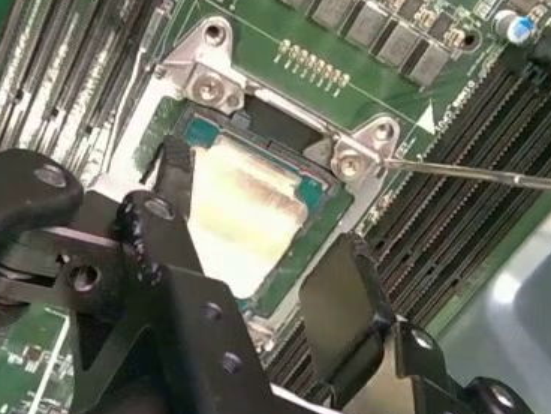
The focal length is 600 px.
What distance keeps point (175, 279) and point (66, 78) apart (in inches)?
3.76

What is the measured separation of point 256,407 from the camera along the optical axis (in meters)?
0.07

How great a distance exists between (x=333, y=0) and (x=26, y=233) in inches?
3.89

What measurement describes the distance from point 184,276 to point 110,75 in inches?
3.60

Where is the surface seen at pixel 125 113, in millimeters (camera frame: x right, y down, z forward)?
(-43, -26, 166)

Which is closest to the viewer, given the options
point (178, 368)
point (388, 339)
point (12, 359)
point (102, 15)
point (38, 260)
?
point (178, 368)

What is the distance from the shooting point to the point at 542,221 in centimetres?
19.8

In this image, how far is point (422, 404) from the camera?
3.70 inches

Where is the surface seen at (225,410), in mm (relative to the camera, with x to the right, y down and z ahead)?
(-6, 24, 67)

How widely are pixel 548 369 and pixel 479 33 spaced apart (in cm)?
9.5

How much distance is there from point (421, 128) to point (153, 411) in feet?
0.43

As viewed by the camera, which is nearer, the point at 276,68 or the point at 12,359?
the point at 276,68

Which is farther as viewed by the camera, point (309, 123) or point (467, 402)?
point (309, 123)

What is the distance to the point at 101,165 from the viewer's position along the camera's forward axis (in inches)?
6.77

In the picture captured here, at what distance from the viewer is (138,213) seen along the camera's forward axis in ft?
0.35

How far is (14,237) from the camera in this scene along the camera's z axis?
3.57 inches

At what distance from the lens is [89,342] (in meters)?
0.10

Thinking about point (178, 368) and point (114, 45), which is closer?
point (178, 368)

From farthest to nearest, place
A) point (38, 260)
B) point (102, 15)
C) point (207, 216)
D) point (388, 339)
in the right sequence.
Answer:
point (207, 216)
point (102, 15)
point (388, 339)
point (38, 260)

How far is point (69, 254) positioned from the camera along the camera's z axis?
3.83 inches

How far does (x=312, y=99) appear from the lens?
17.2 cm

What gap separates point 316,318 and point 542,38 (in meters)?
0.09

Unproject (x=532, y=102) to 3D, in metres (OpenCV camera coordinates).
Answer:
(0.071, -0.029, 0.175)
